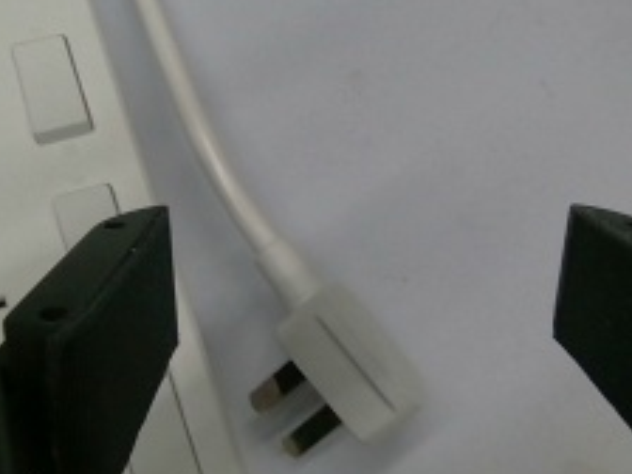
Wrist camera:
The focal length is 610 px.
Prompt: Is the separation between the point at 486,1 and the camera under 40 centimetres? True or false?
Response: True.

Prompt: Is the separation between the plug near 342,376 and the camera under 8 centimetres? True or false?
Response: False.

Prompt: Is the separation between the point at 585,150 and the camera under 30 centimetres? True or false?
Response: True.

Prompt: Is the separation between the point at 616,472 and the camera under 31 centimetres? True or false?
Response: True.

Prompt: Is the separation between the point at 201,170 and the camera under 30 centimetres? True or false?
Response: True.

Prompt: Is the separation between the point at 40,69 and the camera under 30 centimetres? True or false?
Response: True.

